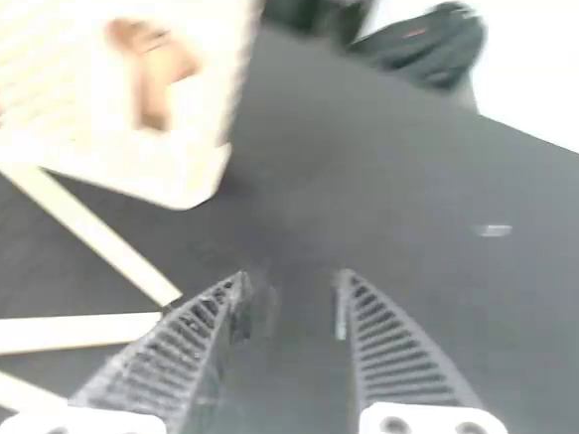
[request] please estimate depth for the spot at (6, 279)
No need to be exact.
[reply] Approx. 0.24 m
[request] what depth is the spot at (185, 195) at
No need to be exact.
[reply] Approx. 0.29 m
[request] What's the length of the vector from the basket at (114, 71) to the spot at (271, 89)? No need to be exact.
[reply] Approx. 0.17 m
[request] Distance from the spot at (504, 406) to the spot at (185, 195)? No need to be exact.
[reply] Approx. 0.24 m
[request] If I drew a straight line from the spot at (495, 142) to the spot at (6, 279), how long would it be? No need to be exact.
[reply] Approx. 0.40 m
[request] What's the distance to the spot at (495, 142) from the camera position? No need to be exact.
[reply] Approx. 0.42 m
[request] I want to know how far the basket at (114, 71) is from the camera. No need to be exact.
[reply] Approx. 0.23 m
[request] In terms of depth, which comes first from the camera: the spot at (504, 406) or the spot at (441, 170)?
[reply] The spot at (504, 406)
